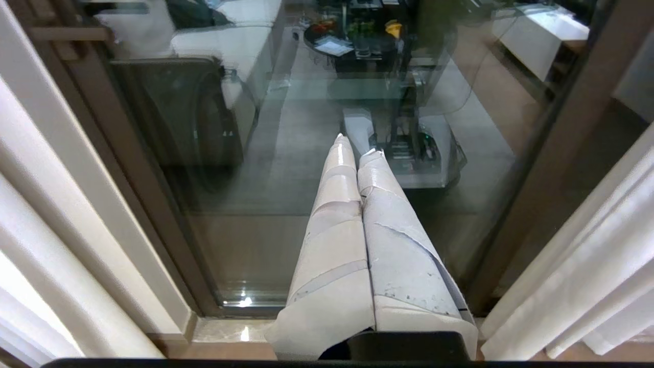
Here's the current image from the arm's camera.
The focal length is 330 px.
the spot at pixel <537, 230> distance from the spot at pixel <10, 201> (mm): 987
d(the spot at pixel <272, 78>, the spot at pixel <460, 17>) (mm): 306
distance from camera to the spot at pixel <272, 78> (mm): 544
